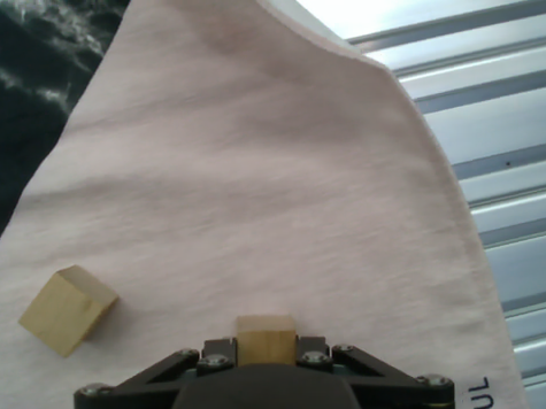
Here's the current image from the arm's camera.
**How wide does the hand have to open to take the block at (75, 299)? In millimeters, please.**
40 mm

**Depth of the block at (75, 299) from the viewer? In millimeters, please.**
249 mm

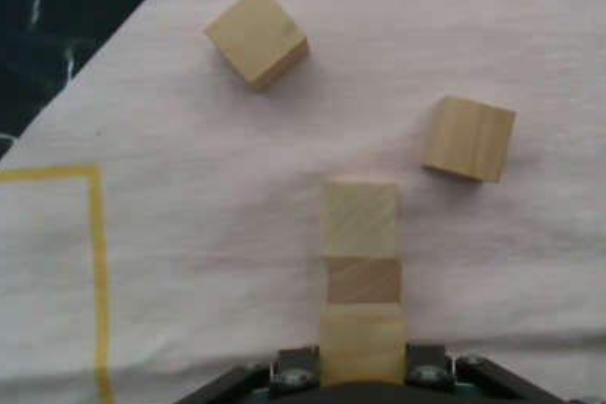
**How wide does the hand have to open to take the wooden cube at (357, 204)? In millimeters, please.**
29 mm

**Depth of the cloth at (545, 2) from the viewer? In millimeters, please.**
314 mm

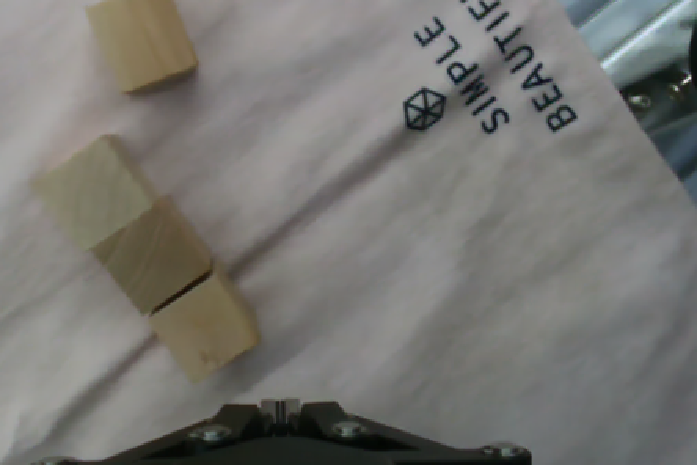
**How wide does the hand have to open to take the small block at (203, 324)? In millimeters, please.**
32 mm

**Depth of the cloth at (496, 288) from the viewer? In millimeters, please.**
296 mm

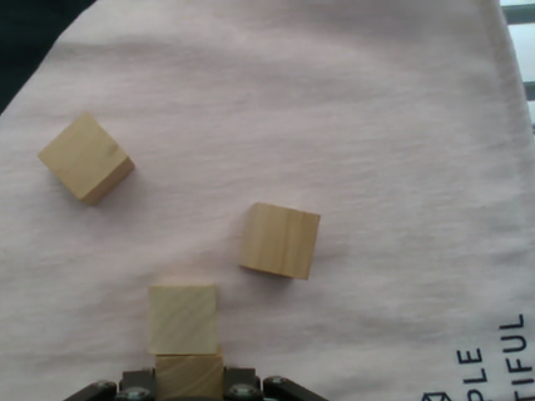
**Depth of the cloth at (333, 108) from the viewer? In millimeters, please.**
284 mm

